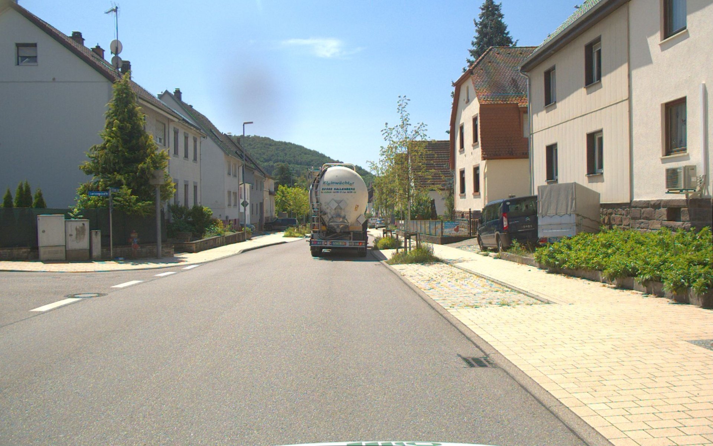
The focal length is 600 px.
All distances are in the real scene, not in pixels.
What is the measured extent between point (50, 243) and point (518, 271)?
14922mm

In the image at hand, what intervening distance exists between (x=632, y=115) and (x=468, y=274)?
6614mm

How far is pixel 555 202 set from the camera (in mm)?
17713

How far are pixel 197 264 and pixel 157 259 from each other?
233cm

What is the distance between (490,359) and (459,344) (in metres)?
0.73

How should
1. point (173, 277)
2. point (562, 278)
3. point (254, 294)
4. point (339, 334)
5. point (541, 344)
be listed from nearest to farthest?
point (541, 344)
point (339, 334)
point (254, 294)
point (562, 278)
point (173, 277)

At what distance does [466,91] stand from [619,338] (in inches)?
1261

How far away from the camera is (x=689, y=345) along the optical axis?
679cm

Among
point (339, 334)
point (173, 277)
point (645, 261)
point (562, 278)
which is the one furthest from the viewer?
point (173, 277)

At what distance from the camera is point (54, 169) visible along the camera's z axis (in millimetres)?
27232

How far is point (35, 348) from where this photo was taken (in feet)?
23.2

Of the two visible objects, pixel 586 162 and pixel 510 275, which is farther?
pixel 586 162

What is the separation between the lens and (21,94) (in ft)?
88.9

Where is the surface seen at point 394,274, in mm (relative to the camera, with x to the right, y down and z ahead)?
(930, 1509, 17222)

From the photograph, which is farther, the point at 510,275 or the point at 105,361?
the point at 510,275

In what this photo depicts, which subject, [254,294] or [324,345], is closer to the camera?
[324,345]

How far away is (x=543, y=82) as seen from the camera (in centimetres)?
2399

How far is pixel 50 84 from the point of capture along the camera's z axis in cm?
2711

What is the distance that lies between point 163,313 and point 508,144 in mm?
26503

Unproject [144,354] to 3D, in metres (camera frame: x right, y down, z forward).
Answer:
(-2.48, 1.47, 6.82)

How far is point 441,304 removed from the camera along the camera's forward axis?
1082 centimetres

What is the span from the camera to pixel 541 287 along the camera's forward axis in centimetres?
1231

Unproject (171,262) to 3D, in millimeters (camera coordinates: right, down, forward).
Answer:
(-6793, 1479, 21320)
